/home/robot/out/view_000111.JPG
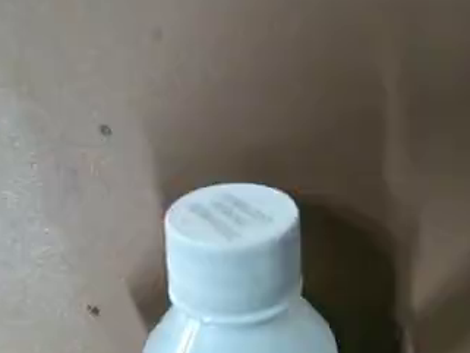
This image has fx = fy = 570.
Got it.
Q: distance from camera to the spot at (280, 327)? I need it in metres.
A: 0.118 m
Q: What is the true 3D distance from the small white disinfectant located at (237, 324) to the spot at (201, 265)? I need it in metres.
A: 0.014 m
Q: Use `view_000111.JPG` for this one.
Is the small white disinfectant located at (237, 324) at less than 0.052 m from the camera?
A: no
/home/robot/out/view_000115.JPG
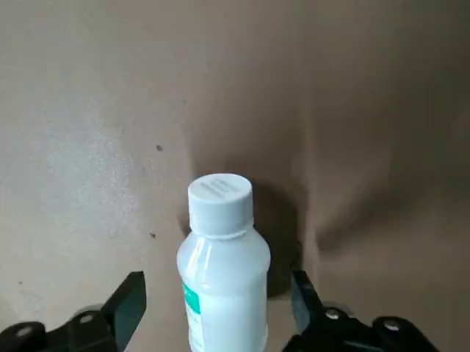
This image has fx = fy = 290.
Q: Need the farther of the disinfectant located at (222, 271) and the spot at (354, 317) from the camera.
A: the disinfectant located at (222, 271)
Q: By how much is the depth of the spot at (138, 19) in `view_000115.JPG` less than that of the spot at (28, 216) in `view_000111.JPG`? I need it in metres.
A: 0.034 m
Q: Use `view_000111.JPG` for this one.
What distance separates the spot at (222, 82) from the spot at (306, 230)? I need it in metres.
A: 0.042 m
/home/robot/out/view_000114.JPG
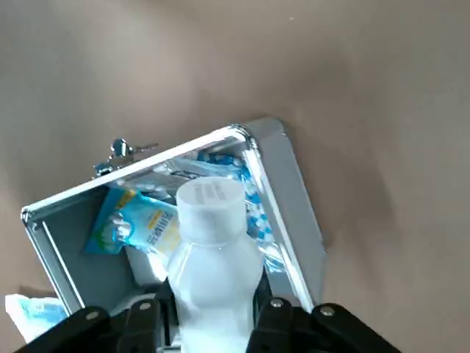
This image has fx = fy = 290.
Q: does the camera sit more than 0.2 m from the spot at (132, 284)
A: yes
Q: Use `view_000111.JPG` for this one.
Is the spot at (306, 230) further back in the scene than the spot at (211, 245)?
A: yes
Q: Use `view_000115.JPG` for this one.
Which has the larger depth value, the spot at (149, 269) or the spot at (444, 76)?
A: the spot at (149, 269)
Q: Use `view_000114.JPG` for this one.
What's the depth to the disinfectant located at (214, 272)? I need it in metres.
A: 0.115 m
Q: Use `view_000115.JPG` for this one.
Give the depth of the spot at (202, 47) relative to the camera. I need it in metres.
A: 0.122 m
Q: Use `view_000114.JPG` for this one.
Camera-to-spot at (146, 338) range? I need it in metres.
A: 0.084 m
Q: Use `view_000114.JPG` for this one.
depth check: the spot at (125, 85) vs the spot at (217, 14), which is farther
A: the spot at (125, 85)
